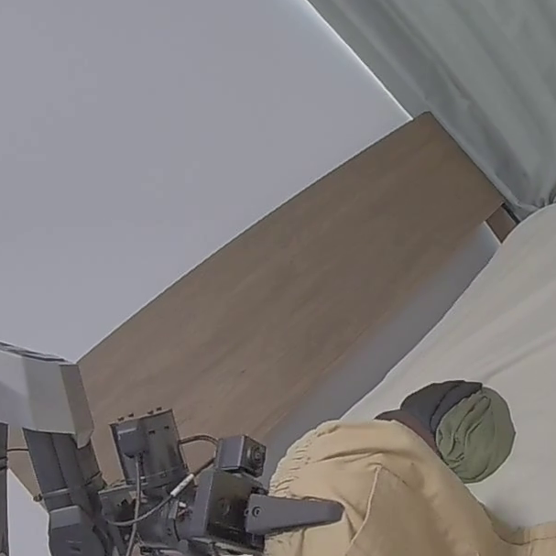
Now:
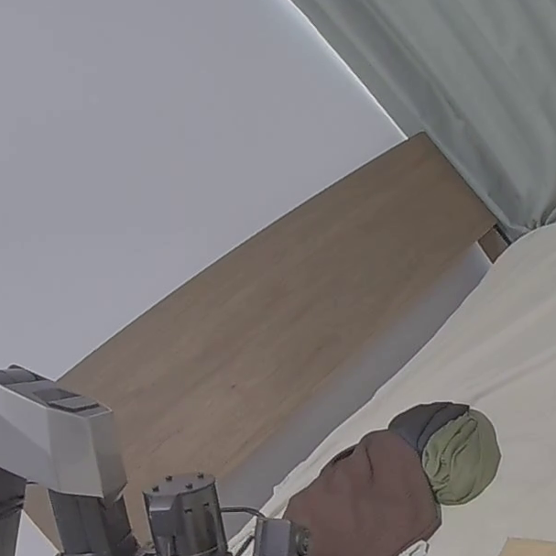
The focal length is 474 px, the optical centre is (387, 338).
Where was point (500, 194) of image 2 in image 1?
[507, 173]
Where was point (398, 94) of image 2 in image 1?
[402, 75]
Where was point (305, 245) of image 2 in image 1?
[312, 228]
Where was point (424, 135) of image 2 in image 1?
[429, 115]
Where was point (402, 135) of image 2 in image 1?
[407, 115]
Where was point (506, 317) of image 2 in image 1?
[516, 295]
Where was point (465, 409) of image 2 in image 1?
[478, 387]
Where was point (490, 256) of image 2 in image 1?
[499, 235]
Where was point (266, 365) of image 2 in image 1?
[275, 349]
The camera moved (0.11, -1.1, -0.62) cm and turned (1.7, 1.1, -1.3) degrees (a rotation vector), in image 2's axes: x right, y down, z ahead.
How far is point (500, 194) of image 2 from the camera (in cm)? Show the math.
In image 1: (507, 173)
Lens distortion: too large to triangulate
Depth ≈ 146.1 cm
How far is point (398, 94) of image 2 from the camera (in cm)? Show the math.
In image 1: (402, 75)
Lens distortion: too large to triangulate
Depth ≈ 140.7 cm
